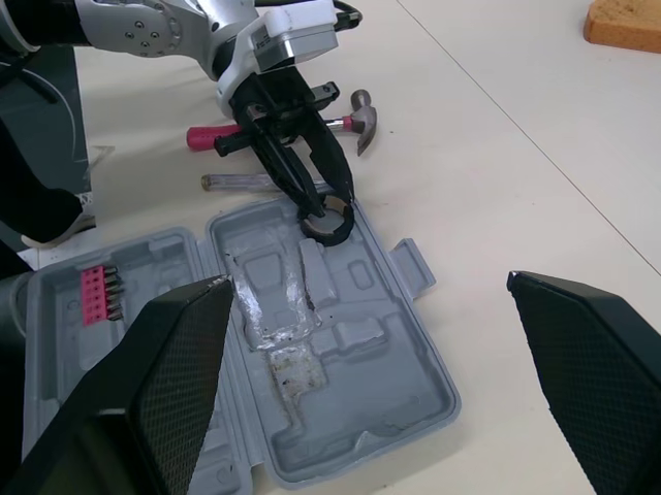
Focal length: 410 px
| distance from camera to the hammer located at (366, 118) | 0.377 metres. |
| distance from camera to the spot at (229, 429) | 0.244 metres. |
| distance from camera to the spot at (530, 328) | 0.093 metres. |
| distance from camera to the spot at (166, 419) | 0.065 metres. |
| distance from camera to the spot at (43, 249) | 1.111 metres. |
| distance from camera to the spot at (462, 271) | 0.313 metres. |
